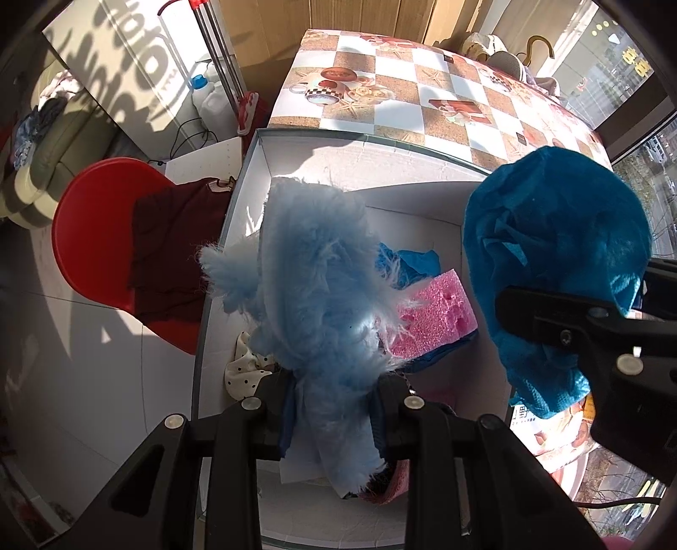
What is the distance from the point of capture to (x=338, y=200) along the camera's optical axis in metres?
0.084

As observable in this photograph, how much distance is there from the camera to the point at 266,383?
8.9cm

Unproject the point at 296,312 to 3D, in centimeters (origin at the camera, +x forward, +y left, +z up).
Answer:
(8.3, 1.2, -0.8)

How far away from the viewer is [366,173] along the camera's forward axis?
200mm

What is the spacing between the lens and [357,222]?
8.7 centimetres

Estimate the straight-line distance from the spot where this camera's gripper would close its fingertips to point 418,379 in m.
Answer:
0.135

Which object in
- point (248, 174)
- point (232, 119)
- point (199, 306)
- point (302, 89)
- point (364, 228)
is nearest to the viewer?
point (364, 228)

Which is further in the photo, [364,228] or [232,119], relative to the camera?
[232,119]

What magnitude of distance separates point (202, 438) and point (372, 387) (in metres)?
0.063

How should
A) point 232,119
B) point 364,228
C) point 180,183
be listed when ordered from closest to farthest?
point 364,228
point 180,183
point 232,119

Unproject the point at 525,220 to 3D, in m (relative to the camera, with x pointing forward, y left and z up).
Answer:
(0.070, -0.067, 0.024)

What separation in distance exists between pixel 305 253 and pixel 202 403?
0.120 m

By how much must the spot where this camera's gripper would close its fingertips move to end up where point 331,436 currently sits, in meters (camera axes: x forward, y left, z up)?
(-0.045, 0.000, -0.020)

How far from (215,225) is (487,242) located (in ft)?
1.711

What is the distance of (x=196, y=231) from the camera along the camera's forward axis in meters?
0.487

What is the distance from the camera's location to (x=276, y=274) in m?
0.081

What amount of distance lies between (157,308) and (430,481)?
1.951ft

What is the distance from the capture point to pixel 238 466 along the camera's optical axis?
5.2 cm

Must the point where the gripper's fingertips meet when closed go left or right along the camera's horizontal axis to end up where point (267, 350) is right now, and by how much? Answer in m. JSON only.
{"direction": "left", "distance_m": 0.024}

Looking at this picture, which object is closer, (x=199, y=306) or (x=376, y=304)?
(x=376, y=304)

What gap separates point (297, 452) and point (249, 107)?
922 mm

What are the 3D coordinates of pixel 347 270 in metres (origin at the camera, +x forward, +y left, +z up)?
(0.086, -0.005, 0.006)

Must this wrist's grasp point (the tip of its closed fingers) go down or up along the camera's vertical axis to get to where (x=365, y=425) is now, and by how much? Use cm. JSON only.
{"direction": "down", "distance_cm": 1.8}

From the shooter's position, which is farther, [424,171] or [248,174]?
[424,171]

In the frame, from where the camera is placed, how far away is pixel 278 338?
0.086 metres

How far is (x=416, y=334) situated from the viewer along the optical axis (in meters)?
0.174

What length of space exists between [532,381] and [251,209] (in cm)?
20.1
